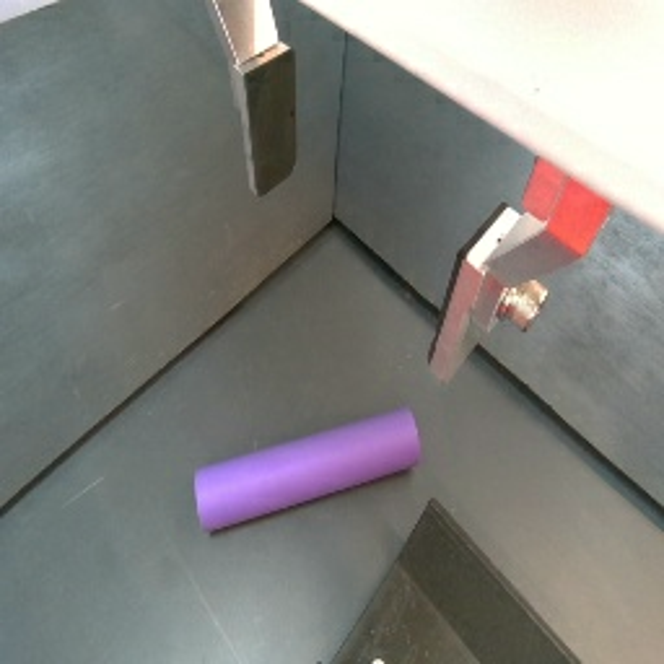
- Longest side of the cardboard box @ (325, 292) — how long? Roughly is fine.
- I can't spot any cardboard box.
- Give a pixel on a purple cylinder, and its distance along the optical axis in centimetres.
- (309, 470), 27 centimeters
